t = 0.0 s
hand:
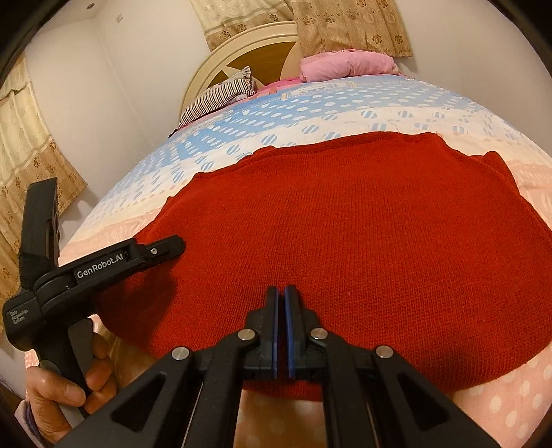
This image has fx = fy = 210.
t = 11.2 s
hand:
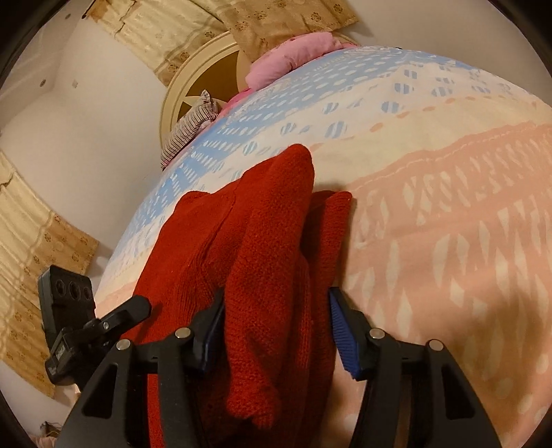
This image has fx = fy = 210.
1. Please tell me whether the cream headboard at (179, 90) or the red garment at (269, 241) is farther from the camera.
the cream headboard
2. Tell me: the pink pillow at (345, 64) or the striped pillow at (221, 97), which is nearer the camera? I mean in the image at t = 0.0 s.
the pink pillow
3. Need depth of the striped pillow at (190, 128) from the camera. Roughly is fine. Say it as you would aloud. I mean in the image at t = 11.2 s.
fifty inches
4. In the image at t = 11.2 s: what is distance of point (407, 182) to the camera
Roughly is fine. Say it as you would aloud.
four inches
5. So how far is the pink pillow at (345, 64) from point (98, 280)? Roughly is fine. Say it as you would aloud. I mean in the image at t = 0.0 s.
forty-nine inches
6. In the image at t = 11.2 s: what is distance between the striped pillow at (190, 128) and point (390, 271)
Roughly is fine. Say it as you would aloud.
sixty-two inches
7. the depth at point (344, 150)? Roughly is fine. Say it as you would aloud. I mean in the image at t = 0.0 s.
nine inches
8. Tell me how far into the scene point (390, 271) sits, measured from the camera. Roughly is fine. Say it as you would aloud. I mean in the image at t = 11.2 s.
four inches
